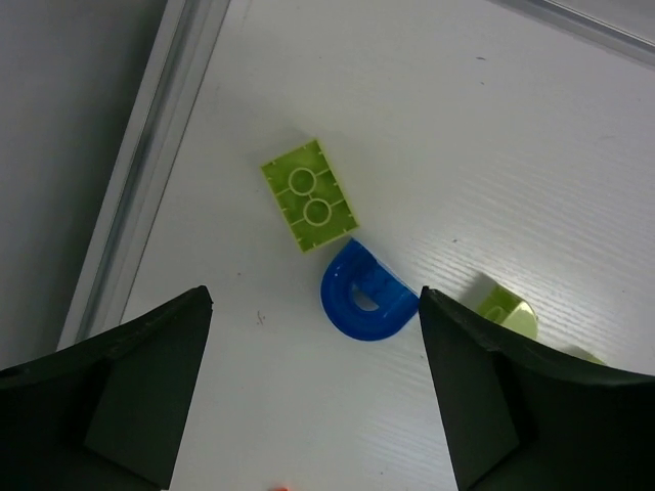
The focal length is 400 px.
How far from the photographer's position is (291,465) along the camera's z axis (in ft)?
0.758

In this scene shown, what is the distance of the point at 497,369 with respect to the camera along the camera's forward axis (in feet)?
0.260

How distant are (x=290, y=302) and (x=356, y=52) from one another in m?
0.134

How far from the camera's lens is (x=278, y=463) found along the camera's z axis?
0.758 ft

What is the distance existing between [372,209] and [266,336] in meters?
0.090

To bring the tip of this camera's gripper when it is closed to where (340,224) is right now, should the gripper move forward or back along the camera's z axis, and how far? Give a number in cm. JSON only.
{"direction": "forward", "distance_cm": 4.3}

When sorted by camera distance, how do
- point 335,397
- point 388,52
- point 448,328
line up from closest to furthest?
point 448,328 < point 388,52 < point 335,397

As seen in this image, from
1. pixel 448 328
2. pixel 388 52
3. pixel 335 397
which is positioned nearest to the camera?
pixel 448 328

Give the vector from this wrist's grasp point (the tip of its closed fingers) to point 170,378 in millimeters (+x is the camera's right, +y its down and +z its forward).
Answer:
(-39, 19, -37)

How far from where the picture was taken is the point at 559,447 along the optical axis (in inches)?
2.41

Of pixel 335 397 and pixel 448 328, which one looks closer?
pixel 448 328

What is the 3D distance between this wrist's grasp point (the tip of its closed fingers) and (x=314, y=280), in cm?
6.7

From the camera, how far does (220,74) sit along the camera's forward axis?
0.204 m

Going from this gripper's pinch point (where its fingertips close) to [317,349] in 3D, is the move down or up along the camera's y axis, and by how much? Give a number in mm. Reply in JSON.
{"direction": "down", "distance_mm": 38}

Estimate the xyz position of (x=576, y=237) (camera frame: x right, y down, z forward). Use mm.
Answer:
(128, -4, 208)

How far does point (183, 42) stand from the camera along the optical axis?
0.203m

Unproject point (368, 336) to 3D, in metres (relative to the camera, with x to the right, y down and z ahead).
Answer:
(0.019, 0.046, 0.203)

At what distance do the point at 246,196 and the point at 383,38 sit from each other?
0.347ft

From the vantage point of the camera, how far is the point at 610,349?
0.215 meters

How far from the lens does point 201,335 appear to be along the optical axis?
0.139 m

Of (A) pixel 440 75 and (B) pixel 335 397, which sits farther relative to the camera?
(B) pixel 335 397

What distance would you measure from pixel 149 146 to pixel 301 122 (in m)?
0.082

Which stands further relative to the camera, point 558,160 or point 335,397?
point 335,397

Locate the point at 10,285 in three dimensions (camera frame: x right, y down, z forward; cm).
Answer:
(-18.3, 2.3, 22.7)

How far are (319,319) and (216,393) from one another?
7.4cm

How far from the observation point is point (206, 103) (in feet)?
0.676

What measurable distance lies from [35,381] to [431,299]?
0.345 feet
